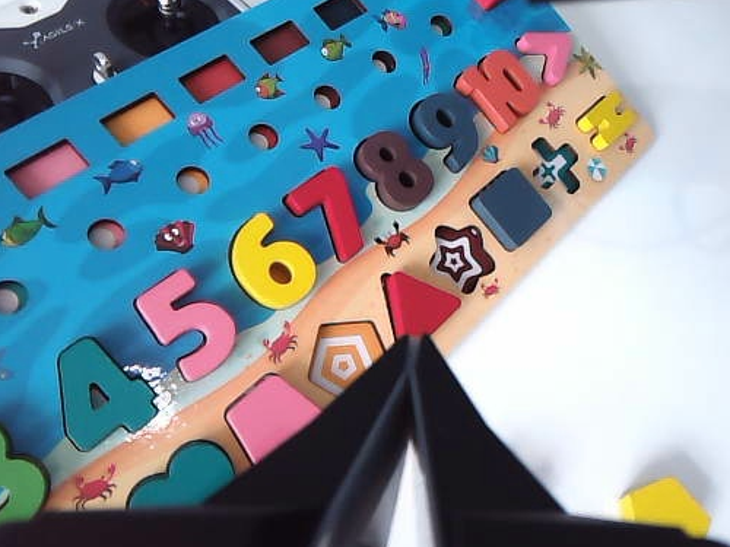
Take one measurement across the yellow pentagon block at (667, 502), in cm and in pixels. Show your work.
True size ≈ 3.8 cm
Endpoints: (627, 493), (705, 512)
Size in the image = √((705 - 627)² + (512 - 493)²) = 80 px
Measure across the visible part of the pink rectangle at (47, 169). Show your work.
True size ≈ 1.5 cm
Endpoints: (39, 154), (56, 185)
Size in the image = √((56 - 39)² + (185 - 154)²) = 35 px
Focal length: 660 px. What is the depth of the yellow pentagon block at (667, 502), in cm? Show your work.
Depth = focal length × true size / size in the image = 660 × 3.8 / 80 = 31.4 cm
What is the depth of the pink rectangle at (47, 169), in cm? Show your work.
Depth = focal length × true size / size in the image = 660 × 1.5 / 35 = 28.3 cm
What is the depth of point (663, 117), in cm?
43.1
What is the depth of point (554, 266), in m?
0.354
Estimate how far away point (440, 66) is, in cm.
36.3
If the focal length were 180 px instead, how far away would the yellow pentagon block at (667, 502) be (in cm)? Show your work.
Depth = focal length × true size / size in the image = 180 × 3.8 / 80 = 8.6 cm
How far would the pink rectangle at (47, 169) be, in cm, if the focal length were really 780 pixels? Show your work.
Depth = focal length × true size / size in the image = 780 × 1.5 / 35 = 33.4 cm
